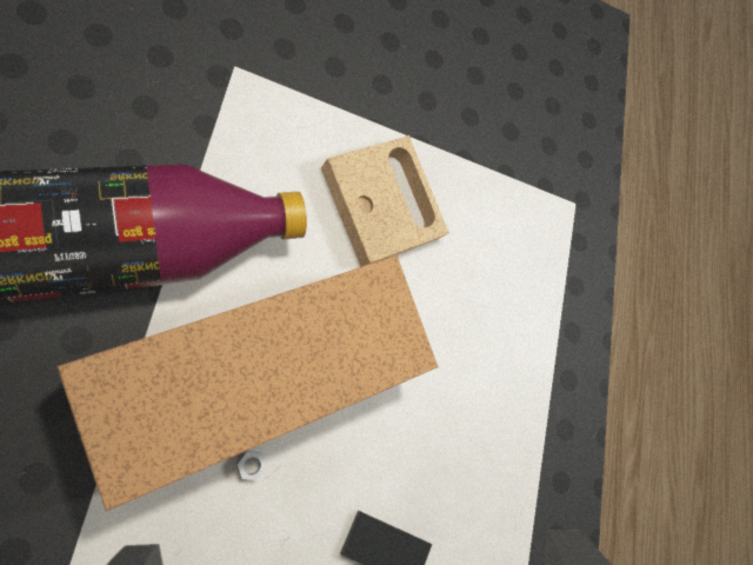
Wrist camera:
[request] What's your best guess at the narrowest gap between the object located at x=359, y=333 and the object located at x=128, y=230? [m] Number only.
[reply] 0.025
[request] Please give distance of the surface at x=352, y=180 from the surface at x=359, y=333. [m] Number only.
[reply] 0.122
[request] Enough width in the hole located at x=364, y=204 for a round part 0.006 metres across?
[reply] yes
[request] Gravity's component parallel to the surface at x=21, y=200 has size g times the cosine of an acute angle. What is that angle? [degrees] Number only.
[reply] 76
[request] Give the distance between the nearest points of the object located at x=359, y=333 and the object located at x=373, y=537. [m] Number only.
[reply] 0.075
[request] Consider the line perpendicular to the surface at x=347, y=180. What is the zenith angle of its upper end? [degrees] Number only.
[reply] 0
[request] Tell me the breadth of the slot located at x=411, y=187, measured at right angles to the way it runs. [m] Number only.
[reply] 0.019
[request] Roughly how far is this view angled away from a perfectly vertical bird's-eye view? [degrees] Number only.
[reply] 23
